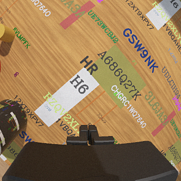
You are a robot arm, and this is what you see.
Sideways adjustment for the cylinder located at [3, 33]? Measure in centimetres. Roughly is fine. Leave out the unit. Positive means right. -14
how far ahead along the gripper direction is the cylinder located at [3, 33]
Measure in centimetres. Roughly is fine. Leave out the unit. 5
